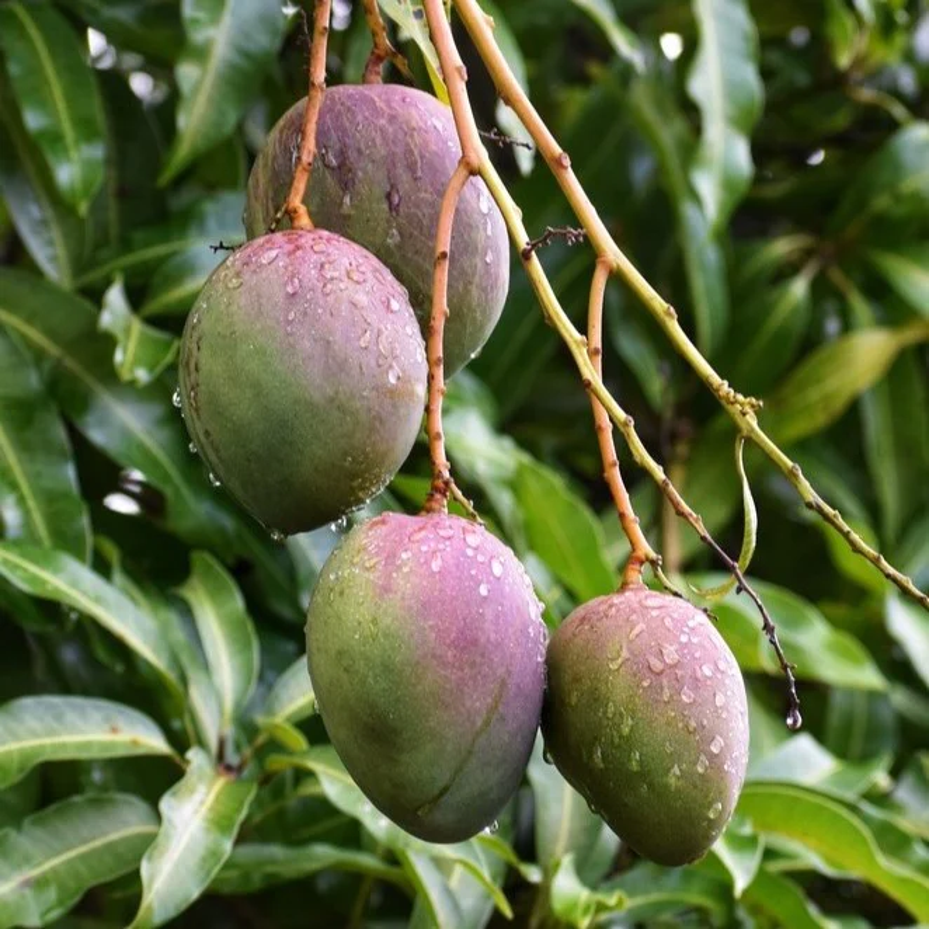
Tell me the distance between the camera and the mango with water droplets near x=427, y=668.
~709 mm
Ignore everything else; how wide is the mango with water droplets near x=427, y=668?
~72 mm
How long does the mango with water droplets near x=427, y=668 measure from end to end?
~103 mm
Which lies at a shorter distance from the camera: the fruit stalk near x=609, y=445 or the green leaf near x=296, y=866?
the fruit stalk
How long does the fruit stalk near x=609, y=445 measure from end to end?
~109 mm
